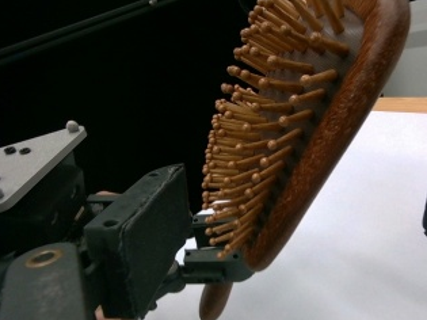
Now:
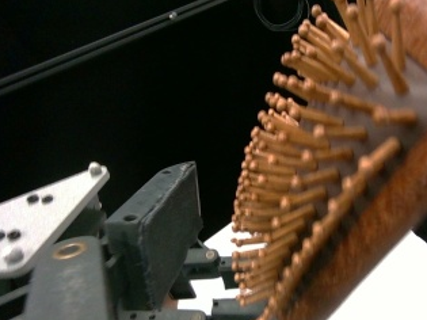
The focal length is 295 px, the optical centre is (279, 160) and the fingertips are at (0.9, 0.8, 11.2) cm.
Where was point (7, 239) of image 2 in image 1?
out of view
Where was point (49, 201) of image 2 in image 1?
[27, 153]
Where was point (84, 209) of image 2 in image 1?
[61, 162]
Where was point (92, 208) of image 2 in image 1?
[69, 164]
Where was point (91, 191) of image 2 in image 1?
[68, 146]
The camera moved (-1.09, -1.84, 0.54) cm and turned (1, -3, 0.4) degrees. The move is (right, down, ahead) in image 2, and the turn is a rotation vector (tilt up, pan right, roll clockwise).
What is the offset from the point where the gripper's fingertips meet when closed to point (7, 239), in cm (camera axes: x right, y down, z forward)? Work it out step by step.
Same point in image 1: out of view, so can't triangulate
Depth by eye ≈ 12.4 cm
Right of the camera = (x - centre x) · depth / focal length = (7 - 279) · 12.4 / 295 = -11.4 cm
Down from the camera = (y - centre y) · depth / focal length = (239 - 160) · 12.4 / 295 = 3.3 cm
From the fingertips = (right, down, depth) - fingertips = (-11.4, 3.3, 12.4) - (0.9, 0.8, 11.2) = (-12.3, 2.5, 1.2) cm
If I closed now, would that point be between the fingertips? no
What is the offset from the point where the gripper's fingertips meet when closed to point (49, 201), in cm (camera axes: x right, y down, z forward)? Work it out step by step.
Same point in image 1: (27, 153)
Lens distortion: small
With the camera's turn undone = (27, 153) rotated by (-1, 3, -0.4) degrees = (53, 160)
Shift in y = 160 - 201 = -41 px
Pixels from centre = 160 - 160 = 0 px
Depth = (focal length · move down - pixels from centre · move ahead) / shift = (295 · (-1.84) - 0 · 0.54) / (-41) = (-542.8 - 0) / (-41) = -542.8 / (-41) = 13.2 cm
Right of the camera = (x - centre x) · depth / focal length = (49 - 279) · 13.2 / 295 = -10.3 cm
Down from the camera = (y - centre y) · depth / focal length = (201 - 160) · 13.2 / 295 = 1.8 cm
From the fingertips = (right, down, depth) - fingertips = (-10.3, 1.8, 13.2) - (0.9, 0.8, 11.2) = (-11.2, 1.0, 2.0) cm
If I closed now, would that point be between the fingertips? no
